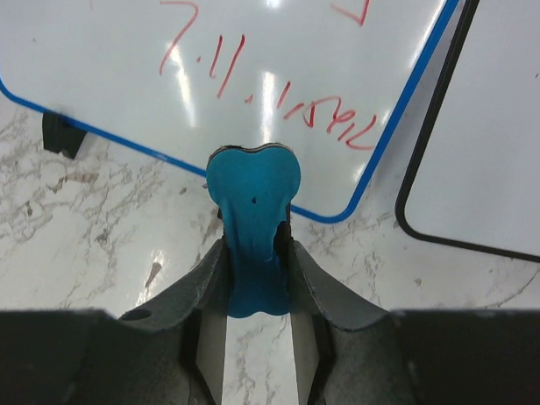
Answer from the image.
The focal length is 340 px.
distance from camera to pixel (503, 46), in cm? 19.5 centimeters
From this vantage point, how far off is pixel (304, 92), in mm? 221 millimeters
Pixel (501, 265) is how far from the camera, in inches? 10.9 inches
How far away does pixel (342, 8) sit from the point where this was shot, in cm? 19.7 centimeters
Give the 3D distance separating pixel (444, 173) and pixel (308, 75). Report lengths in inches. 4.3 inches
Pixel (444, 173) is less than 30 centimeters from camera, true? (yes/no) yes
